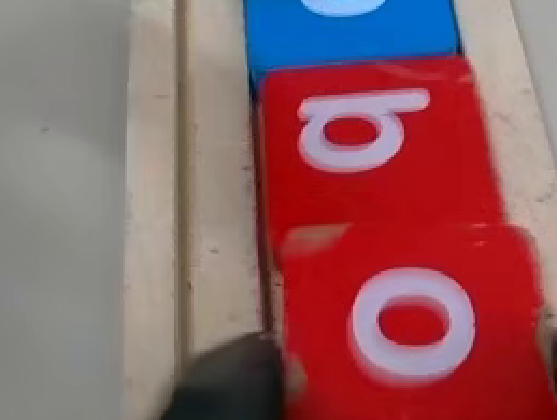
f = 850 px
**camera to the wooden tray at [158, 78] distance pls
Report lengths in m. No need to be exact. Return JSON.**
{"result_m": 0.14}

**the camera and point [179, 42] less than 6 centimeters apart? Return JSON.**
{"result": false}

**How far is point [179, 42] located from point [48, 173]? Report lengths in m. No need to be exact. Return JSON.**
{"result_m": 0.03}

